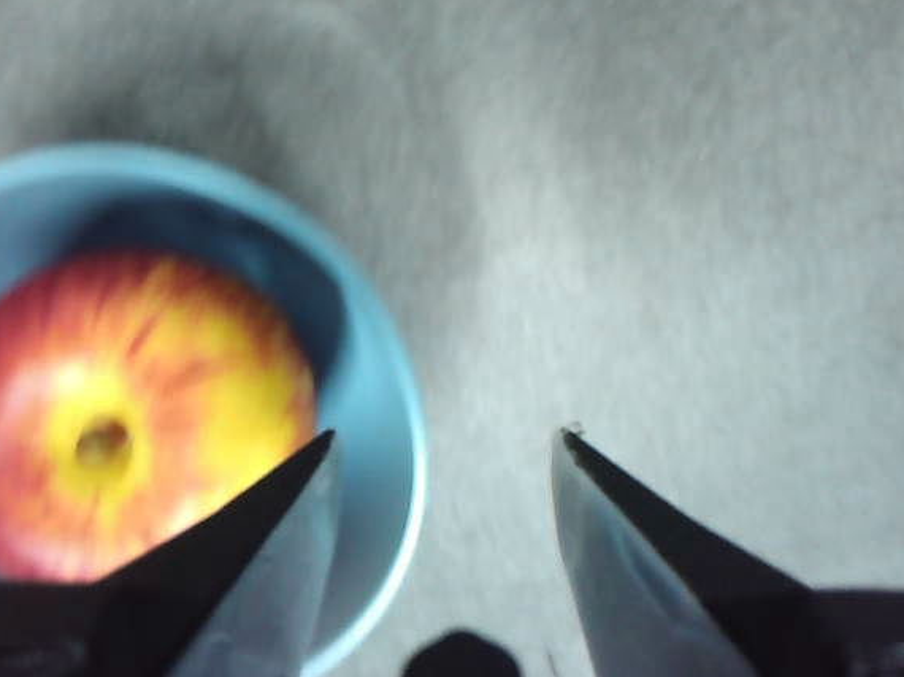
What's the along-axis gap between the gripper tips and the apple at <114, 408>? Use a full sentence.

Only counting the approach direction, the apple at <114, 408> is forward of the fingertip plane by 0.7 centimeters.

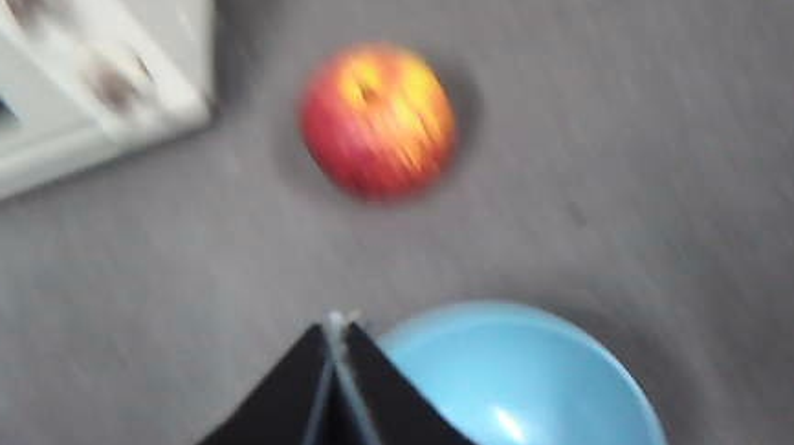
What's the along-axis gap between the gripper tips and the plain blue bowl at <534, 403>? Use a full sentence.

Only counting the approach direction, the plain blue bowl at <534, 403> is forward of the fingertip plane by 16.1 centimeters.

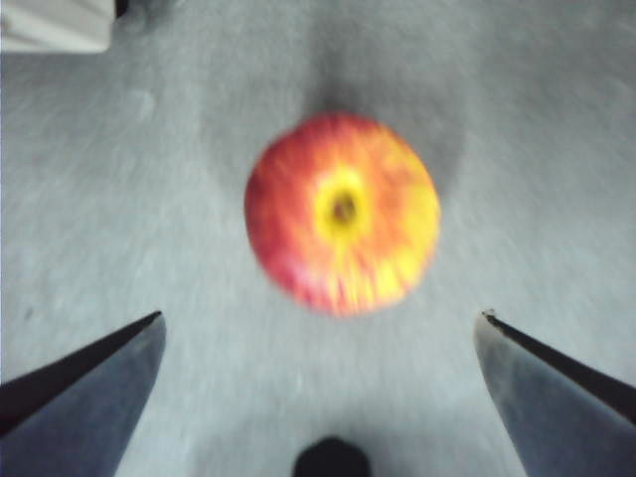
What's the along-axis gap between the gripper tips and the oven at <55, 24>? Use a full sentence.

Only counting the approach direction, the oven at <55, 24> is forward of the fingertip plane by 6.6 centimeters.

